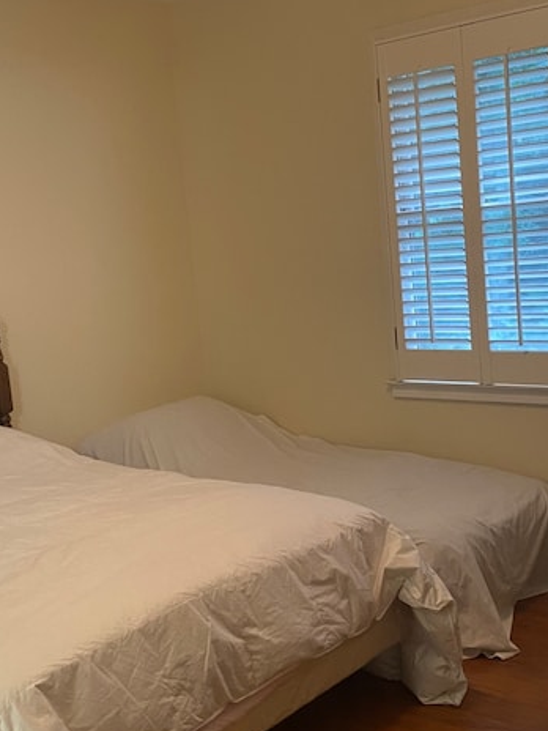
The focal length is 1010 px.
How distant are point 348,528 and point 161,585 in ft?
1.91

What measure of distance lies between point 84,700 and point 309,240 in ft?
8.89

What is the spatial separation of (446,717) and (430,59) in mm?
2344

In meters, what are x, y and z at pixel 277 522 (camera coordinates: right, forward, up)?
(0.01, 2.56, -0.40)

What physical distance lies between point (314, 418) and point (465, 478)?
3.23ft

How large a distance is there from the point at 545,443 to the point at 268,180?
1679mm

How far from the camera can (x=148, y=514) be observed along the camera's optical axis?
275 cm

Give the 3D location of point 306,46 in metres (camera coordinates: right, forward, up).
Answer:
(0.14, 4.19, 1.33)

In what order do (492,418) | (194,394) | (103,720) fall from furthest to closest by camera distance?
1. (194,394)
2. (492,418)
3. (103,720)

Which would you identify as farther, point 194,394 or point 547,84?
point 194,394

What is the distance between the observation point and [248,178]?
14.8ft

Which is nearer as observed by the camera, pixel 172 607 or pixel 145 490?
pixel 172 607

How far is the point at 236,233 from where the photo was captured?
181 inches

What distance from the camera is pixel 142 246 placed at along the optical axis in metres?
4.59

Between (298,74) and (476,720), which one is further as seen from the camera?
(298,74)

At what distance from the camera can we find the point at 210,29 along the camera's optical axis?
14.9 ft

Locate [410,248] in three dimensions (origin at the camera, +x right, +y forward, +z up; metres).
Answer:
(0.54, 3.95, 0.46)

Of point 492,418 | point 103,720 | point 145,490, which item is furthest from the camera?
point 492,418

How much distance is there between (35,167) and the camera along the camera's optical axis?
13.7ft

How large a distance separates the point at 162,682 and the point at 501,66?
2.49m

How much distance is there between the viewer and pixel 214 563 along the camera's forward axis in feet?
7.64

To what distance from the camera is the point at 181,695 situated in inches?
83.0

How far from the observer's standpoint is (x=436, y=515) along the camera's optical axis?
127 inches
